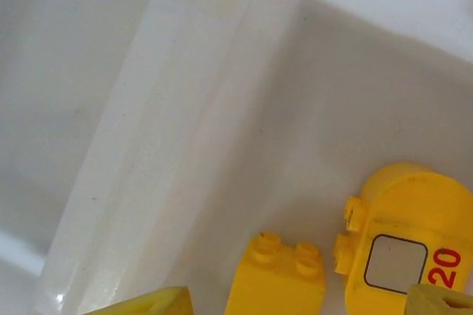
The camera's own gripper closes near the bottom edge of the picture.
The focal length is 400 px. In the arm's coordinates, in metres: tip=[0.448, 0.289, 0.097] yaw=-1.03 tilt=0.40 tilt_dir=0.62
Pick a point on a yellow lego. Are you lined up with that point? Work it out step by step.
Yellow lego: pixel (279, 283)
Spot straight below the gripper: (303, 231)
Gap right in the image ~ -0.008 m
Gap up in the image ~ -0.011 m
Image right, in the arm's axes = (cos(yaw), sin(yaw)) = (cos(-1.03), sin(-1.03)) = (0.515, -0.857)
Image up, in the arm's axes = (-sin(yaw), cos(yaw)) = (0.857, 0.515)
Move = gap right * image right + gap up * image up = -0.008 * (0.515, -0.857) + (-0.011) * (0.857, 0.515) = (-0.014, 0.001) m
New position = tip + move = (0.448, 0.289) + (-0.014, 0.001) = (0.434, 0.290) m
Length of the move = sqrt((-0.014)**2 + 0.001**2) = 0.014 m
Lined up (within 0.02 m)? 0.014 < 0.02, so yes
